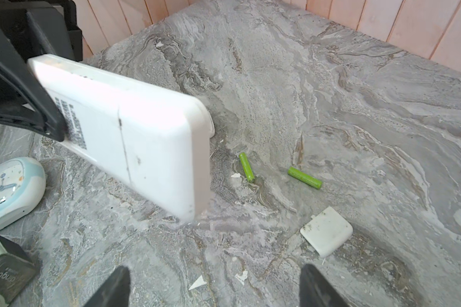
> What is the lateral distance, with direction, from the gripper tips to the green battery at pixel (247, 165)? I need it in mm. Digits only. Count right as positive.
50
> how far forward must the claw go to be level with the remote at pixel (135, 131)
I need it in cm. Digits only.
3.5
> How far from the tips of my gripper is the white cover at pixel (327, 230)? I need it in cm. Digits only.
23.3
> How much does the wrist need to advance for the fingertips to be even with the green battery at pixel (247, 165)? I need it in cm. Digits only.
23.0
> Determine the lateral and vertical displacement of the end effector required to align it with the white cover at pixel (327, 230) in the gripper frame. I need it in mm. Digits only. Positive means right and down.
129, 130
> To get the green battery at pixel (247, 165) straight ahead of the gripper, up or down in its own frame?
down
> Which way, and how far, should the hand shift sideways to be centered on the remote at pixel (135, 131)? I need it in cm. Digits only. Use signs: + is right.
-3.1
